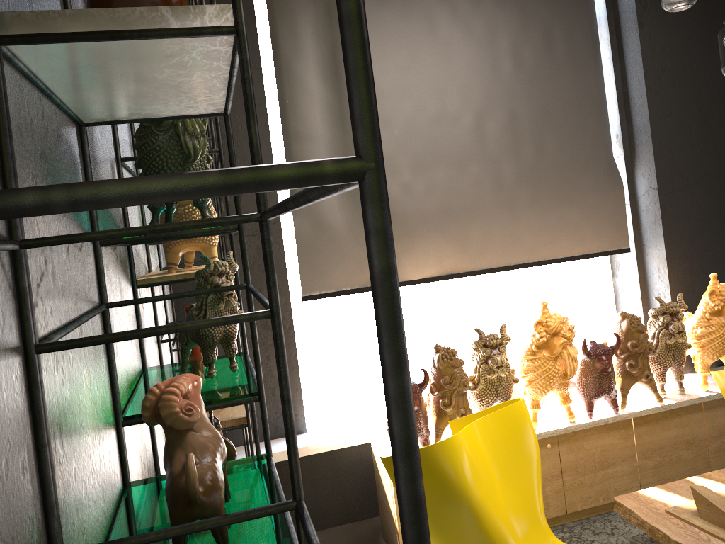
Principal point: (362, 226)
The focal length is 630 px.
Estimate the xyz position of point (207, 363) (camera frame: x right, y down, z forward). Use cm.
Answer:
(-35, 30, 140)

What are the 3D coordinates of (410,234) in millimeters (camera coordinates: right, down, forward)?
(286, 48, 3698)

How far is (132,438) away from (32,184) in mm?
732

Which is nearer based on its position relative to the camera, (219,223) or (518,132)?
(219,223)

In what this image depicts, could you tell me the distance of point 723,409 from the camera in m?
3.51

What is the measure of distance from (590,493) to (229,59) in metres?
3.24

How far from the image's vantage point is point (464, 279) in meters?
4.11

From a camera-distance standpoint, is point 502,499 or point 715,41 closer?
point 502,499

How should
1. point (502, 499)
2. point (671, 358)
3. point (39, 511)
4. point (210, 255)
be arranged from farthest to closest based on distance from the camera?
point (671, 358) → point (502, 499) → point (210, 255) → point (39, 511)

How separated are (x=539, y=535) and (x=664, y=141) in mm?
2602

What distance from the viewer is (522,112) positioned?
394cm

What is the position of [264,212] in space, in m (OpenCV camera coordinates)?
(-0.11, -0.01, 0.67)

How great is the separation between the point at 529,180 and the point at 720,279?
139 cm

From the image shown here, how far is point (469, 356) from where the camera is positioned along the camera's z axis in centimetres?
410

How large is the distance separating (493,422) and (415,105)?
1964 millimetres

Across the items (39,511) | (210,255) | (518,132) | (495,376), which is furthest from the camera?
(518,132)

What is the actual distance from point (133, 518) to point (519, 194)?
3278 mm

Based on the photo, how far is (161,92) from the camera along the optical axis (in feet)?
3.25

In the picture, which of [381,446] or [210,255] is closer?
[210,255]

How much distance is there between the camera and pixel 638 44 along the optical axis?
392 cm

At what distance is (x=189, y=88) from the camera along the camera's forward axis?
3.24 ft

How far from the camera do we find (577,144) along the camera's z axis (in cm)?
403

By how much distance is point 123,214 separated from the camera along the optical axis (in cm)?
163
